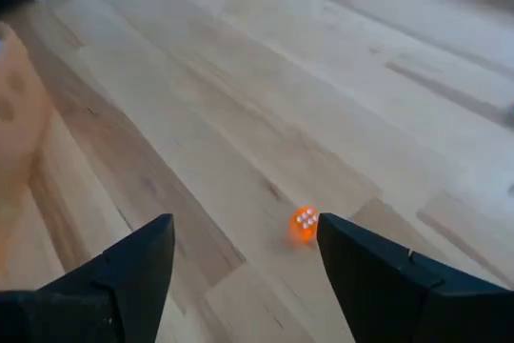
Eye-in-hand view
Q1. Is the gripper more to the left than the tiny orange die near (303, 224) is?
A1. yes

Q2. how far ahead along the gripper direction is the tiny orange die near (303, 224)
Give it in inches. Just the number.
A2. 2

